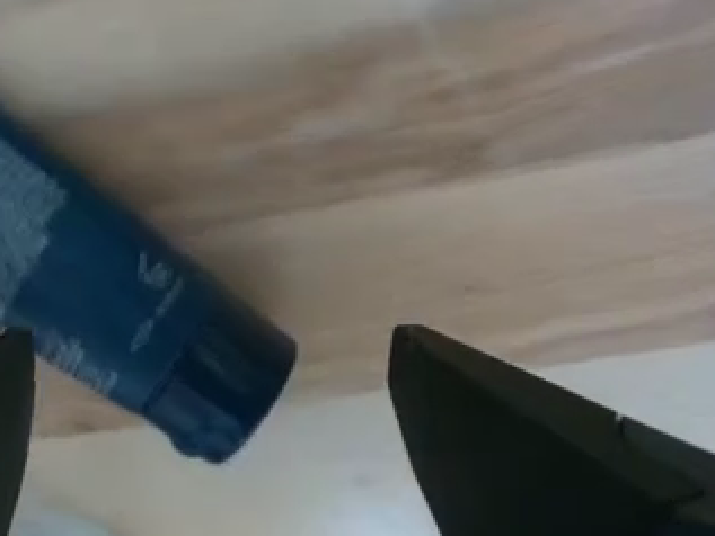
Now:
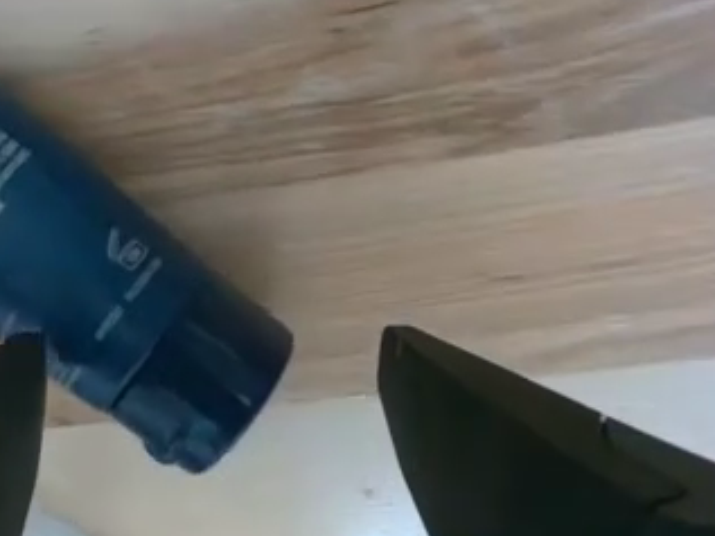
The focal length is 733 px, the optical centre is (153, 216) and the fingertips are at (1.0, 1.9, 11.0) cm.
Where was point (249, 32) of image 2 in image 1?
[250, 84]
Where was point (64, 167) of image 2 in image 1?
[96, 203]
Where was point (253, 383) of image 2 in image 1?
[264, 385]
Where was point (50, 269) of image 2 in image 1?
[88, 290]
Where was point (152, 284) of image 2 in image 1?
[177, 301]
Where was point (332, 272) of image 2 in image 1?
[326, 288]
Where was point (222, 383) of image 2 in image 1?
[238, 385]
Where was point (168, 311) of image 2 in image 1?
[190, 324]
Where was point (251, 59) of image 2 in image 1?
[252, 107]
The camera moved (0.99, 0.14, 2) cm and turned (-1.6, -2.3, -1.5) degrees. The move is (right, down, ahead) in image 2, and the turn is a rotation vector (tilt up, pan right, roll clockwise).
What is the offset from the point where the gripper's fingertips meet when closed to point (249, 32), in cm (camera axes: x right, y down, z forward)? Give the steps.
Same point in image 1: (250, 84)
Lens distortion: small
Corrected for the turn = (250, 84) rotated by (1.6, 2.3, 1.5) degrees = (284, 65)
Shift in x = 284 - 249 = 35 px
Pixels from centre = 284 - 153 = 131 px
Depth = (focal length · move right - pixels from centre · move ahead) / shift = (733 · 0.99 - 131 · 2) / 35 = (725.67 - 262) / 35 = 463.67 / 35 = 13.2 cm
Right of the camera = (x - centre x) · depth / focal length = (249 - 153) · 13.2 / 733 = 1.7 cm
Down from the camera = (y - centre y) · depth / focal length = (32 - 216) · 13.2 / 733 = -3.3 cm
From the fingertips = (right, down, depth) - fingertips = (1.7, -3.3, 13.2) - (1.0, 1.9, 11.0) = (0.7, -5.2, 2.2) cm
Between the fingers? no
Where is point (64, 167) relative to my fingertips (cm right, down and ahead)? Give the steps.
Same point in image 1: (96, 203)
Lens distortion: small
Corrected for the turn = (96, 203) rotated by (1.6, 2.3, 1.5) degrees = (126, 181)
Shift in x = 126 - 64 = 62 px
Pixels from centre = 126 - 153 = -27 px
Depth = (focal length · move right - pixels from centre · move ahead) / shift = (733 · 0.99 - (-27) · 2) / 62 = (725.67 - (-54)) / 62 = 779.67 / 62 = 12.6 cm
Right of the camera = (x - centre x) · depth / focal length = (64 - 153) · 12.6 / 733 = -1.5 cm
Down from the camera = (y - centre y) · depth / focal length = (167 - 216) · 12.6 / 733 = -0.8 cm
From the fingertips = (right, down, depth) - fingertips = (-1.5, -0.8, 12.6) - (1.0, 1.9, 11.0) = (-2.5, -2.7, 1.6) cm
Between the fingers? no
